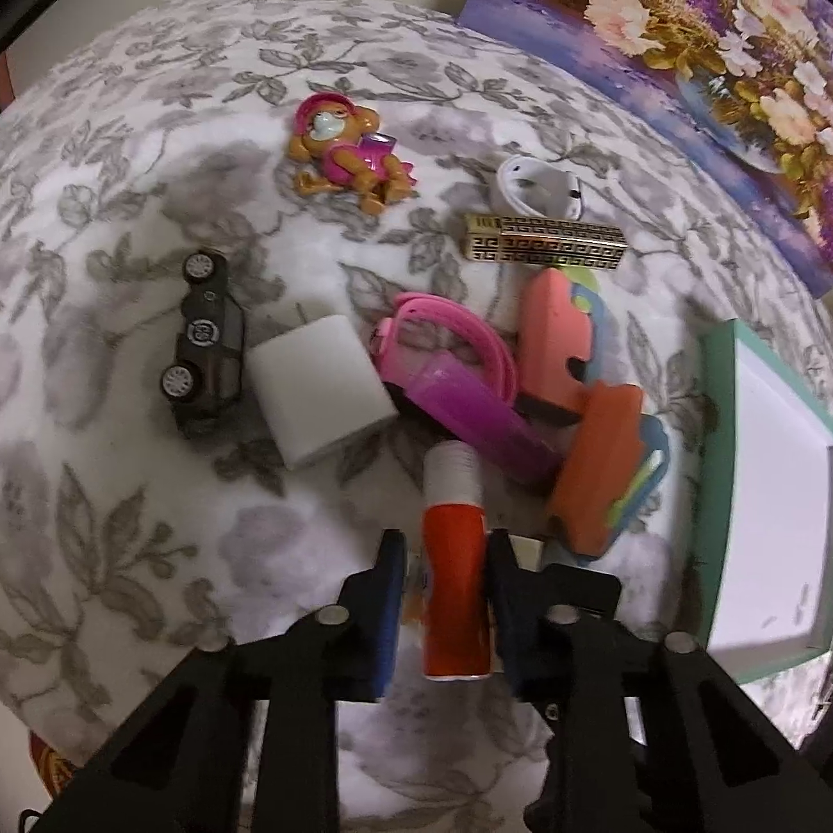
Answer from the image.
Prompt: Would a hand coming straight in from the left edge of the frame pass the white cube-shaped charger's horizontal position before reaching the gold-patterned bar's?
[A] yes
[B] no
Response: A

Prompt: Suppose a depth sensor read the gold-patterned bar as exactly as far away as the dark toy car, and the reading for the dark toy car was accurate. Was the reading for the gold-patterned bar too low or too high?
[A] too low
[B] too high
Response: A

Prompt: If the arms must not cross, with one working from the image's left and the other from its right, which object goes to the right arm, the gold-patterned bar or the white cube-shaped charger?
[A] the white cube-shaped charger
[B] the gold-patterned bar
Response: B

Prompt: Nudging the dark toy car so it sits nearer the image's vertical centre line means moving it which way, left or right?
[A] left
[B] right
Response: B

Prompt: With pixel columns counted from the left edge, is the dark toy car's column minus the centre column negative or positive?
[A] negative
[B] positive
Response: A

